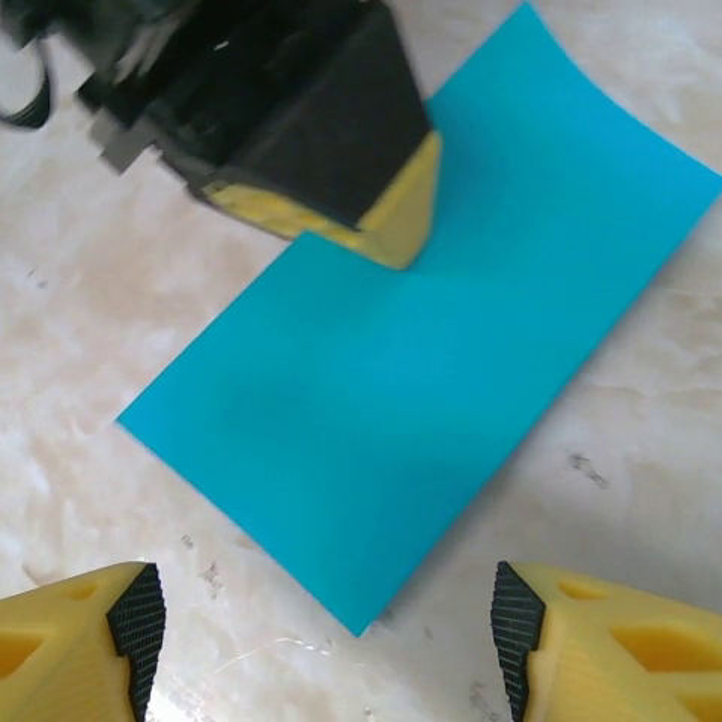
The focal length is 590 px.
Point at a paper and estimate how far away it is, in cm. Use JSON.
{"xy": [430, 376], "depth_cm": 18.1}
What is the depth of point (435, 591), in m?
0.181
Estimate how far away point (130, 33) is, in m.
0.119
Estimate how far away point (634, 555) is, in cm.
17.3
